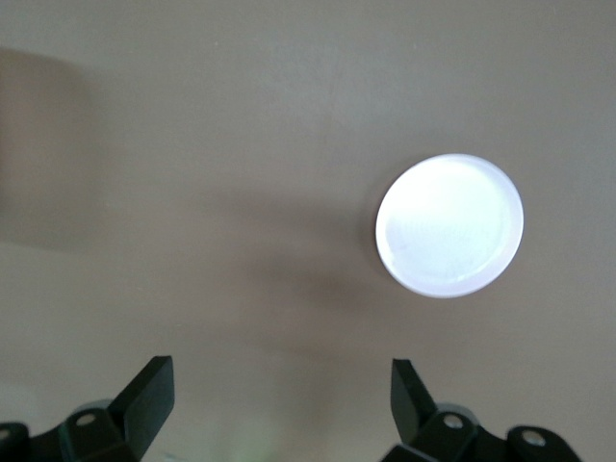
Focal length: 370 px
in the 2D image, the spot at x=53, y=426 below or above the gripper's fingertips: below
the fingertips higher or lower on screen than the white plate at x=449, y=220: lower
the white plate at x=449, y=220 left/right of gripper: right
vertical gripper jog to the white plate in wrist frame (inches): up by 1.5
